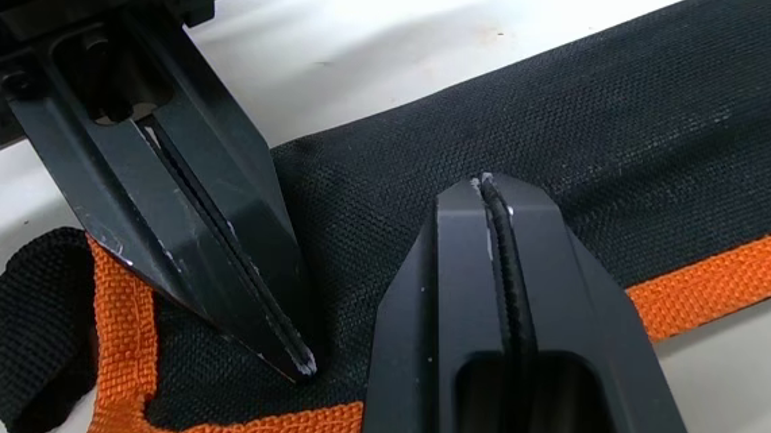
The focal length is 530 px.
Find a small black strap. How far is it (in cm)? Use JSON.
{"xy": [41, 336], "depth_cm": 10.3}
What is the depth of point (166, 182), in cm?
9.0
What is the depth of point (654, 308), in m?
0.097
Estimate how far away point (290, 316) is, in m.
0.089
